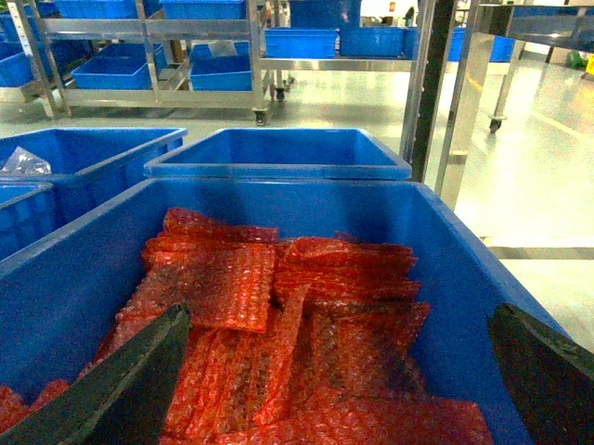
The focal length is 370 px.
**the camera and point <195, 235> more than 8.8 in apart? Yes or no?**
yes

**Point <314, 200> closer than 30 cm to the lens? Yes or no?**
no

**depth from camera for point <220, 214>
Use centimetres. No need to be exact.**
about 48 cm

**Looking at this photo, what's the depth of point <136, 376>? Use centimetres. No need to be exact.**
about 7 cm

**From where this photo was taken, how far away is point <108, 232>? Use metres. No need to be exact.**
about 0.36 m

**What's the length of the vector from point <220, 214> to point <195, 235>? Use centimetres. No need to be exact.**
about 6 cm

